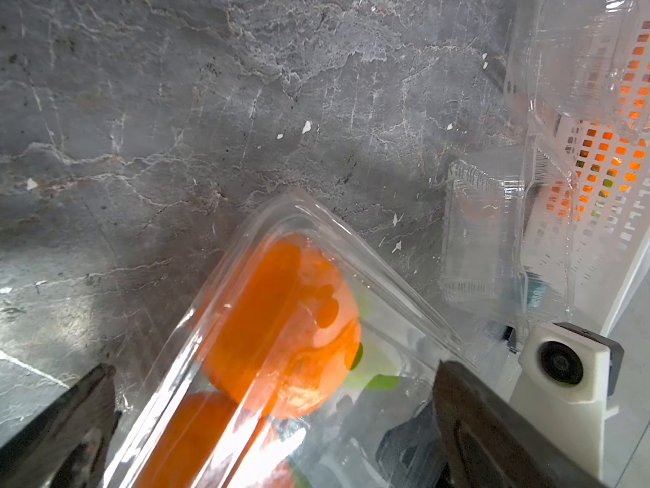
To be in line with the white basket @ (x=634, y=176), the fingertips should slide 333 millimeters to the right.
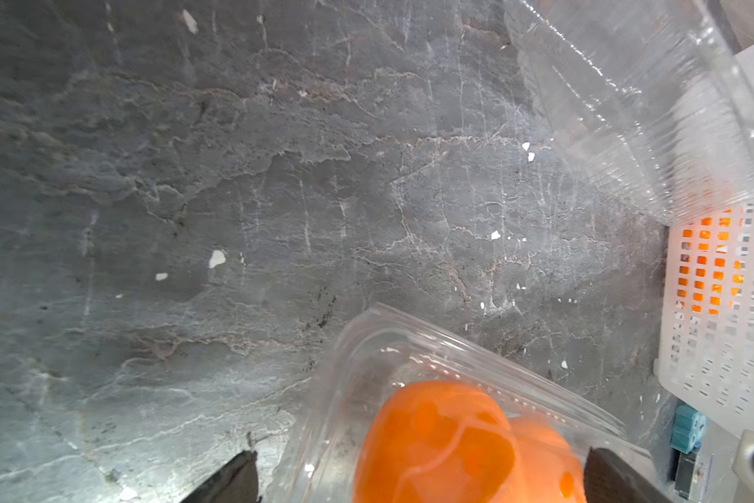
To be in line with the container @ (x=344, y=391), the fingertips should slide 36 millimeters to the left.
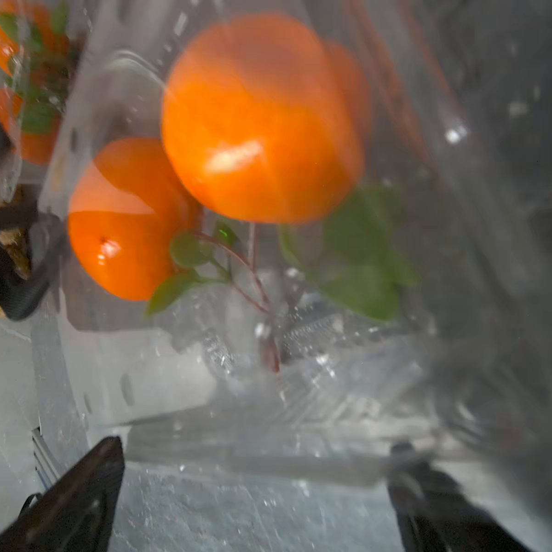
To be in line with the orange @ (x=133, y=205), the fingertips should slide 50 millimeters to the left.
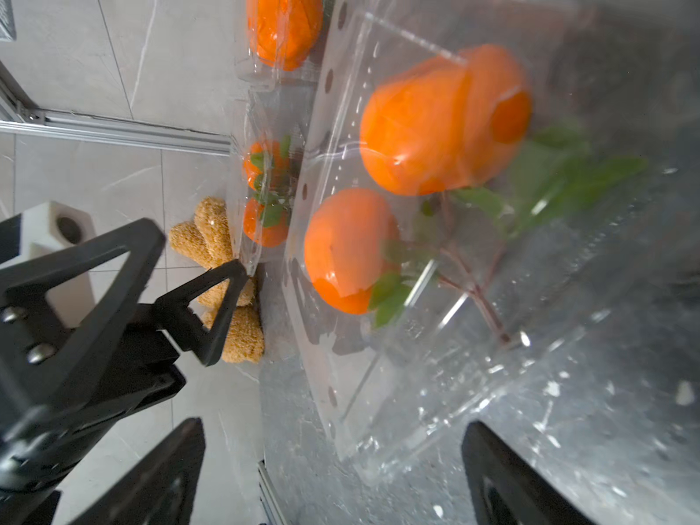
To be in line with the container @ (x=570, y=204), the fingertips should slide 88 millimeters to the right.
